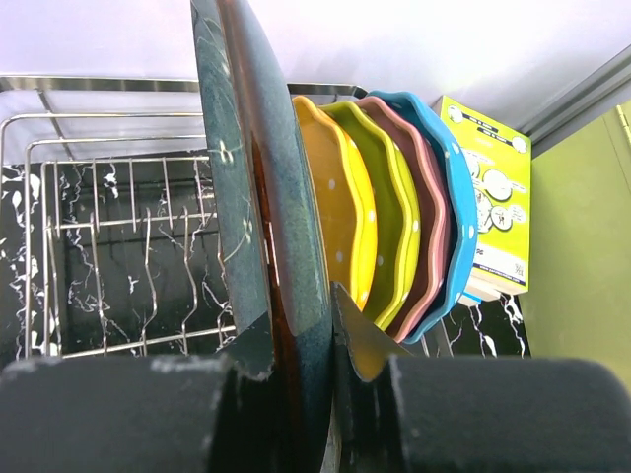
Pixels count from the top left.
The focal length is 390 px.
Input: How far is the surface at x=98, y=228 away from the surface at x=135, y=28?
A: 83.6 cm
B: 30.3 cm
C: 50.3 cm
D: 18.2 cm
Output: D: 18.2 cm
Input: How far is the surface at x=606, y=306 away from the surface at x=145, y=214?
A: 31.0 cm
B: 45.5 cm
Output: B: 45.5 cm
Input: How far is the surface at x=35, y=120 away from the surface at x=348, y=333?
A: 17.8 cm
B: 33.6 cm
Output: B: 33.6 cm
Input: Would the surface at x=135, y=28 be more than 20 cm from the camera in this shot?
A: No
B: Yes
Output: B: Yes
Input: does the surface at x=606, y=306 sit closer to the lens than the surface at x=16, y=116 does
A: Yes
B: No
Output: B: No
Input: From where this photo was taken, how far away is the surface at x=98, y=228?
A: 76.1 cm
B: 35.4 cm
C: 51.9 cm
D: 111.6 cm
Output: B: 35.4 cm
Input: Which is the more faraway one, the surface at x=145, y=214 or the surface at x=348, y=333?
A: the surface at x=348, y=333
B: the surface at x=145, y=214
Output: B: the surface at x=145, y=214
